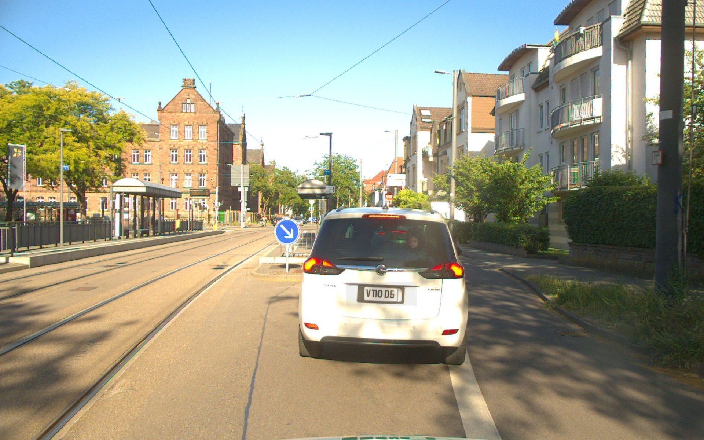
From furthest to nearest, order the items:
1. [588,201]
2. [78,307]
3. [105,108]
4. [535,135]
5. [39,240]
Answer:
1. [105,108]
2. [535,135]
3. [39,240]
4. [588,201]
5. [78,307]

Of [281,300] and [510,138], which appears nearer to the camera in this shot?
[281,300]

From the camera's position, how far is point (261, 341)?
286 inches

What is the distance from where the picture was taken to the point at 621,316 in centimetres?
878

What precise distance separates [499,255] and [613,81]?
8.51 m

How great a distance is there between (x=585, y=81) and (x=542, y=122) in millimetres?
6279

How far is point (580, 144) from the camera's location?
91.6ft

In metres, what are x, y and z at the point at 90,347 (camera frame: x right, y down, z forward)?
(-3.15, 1.48, 6.99)

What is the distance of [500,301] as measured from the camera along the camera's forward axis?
11.5 metres

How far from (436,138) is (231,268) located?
161ft

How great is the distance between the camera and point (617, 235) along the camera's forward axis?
16.3m

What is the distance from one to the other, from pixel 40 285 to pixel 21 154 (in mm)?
35624

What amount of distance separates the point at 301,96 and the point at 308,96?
0.28 meters

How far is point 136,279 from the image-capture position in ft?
47.6

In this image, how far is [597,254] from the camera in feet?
57.6

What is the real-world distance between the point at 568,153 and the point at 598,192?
41.6 ft

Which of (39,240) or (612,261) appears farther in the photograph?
(39,240)

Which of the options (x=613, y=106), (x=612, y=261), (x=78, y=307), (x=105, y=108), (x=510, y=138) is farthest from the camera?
(x=105, y=108)

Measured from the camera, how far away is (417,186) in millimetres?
67666

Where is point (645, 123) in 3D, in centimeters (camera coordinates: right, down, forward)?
(1155, -354, 2373)

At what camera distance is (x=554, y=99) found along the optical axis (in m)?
31.0

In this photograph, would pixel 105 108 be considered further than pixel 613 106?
Yes

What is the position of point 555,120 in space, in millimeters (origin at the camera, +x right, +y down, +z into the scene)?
(9640, -4442, 28838)
